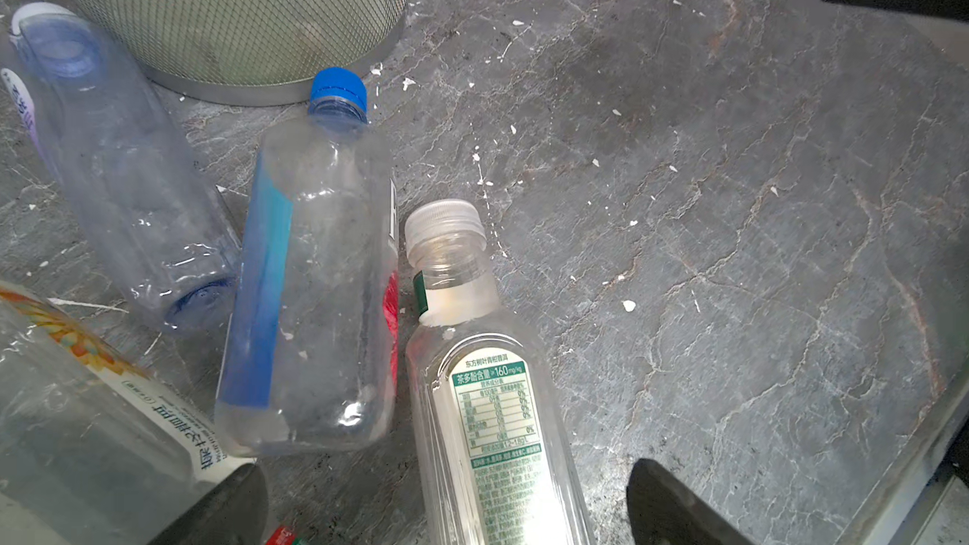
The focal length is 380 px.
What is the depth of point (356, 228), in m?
0.160
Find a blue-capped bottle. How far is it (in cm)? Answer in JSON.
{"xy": [318, 281], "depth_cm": 15.0}
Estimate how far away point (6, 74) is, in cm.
17.6
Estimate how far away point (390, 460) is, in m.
0.185
